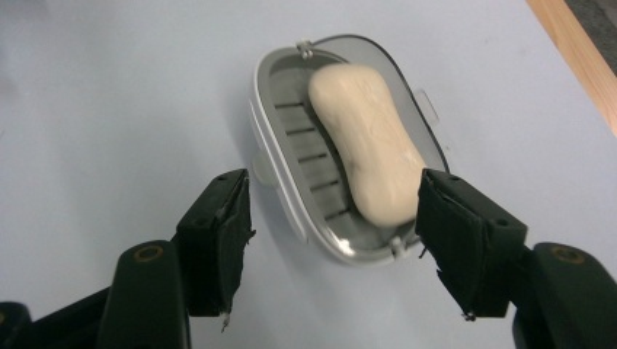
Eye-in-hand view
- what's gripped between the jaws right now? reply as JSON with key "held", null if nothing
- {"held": null}
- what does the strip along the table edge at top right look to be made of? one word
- Wood
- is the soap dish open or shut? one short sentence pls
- The soap dish is open.
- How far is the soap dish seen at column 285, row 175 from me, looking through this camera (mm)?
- About 155 millimetres
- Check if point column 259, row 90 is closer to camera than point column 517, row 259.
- No
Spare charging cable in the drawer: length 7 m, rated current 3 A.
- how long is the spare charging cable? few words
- 7 m long
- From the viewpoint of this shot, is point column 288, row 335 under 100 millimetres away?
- No
